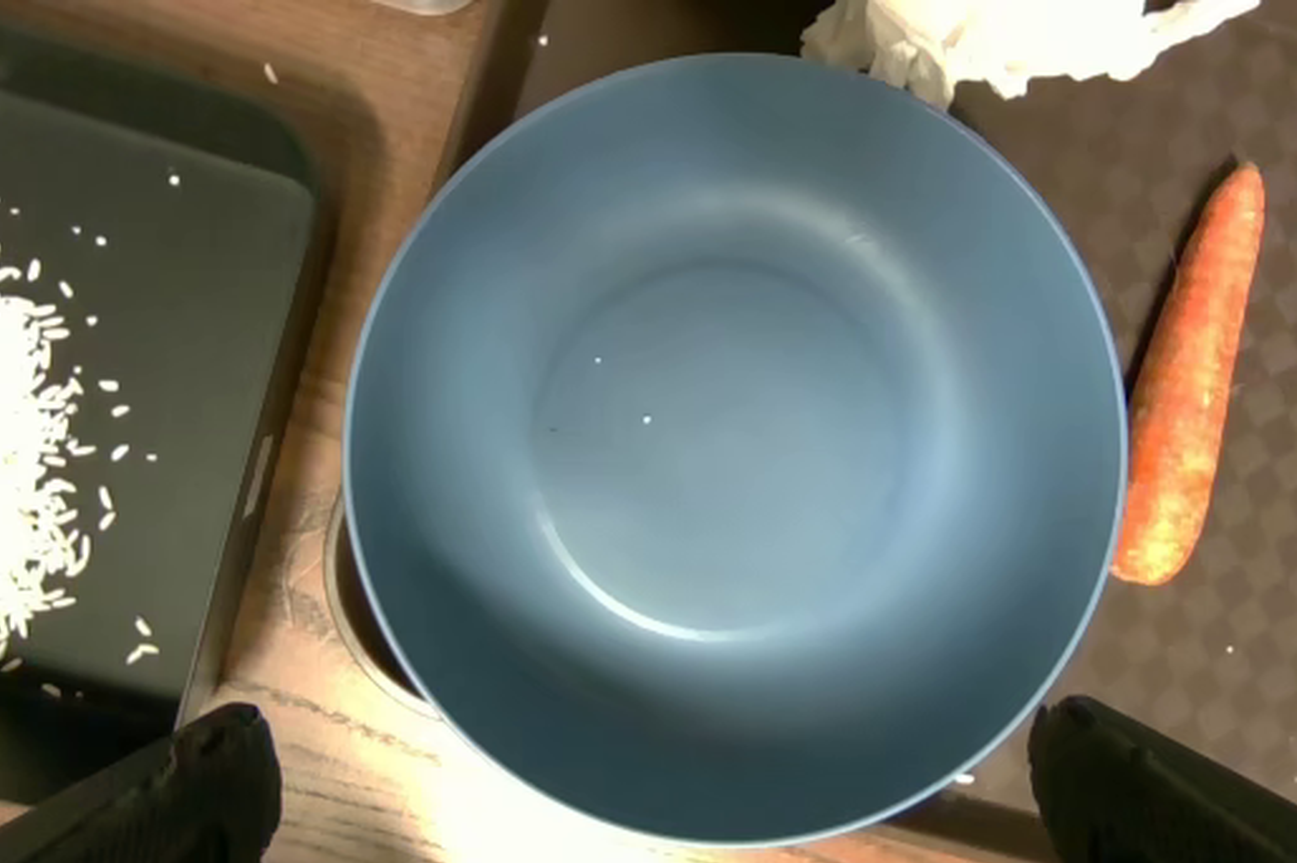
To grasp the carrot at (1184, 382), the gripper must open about 1 in.
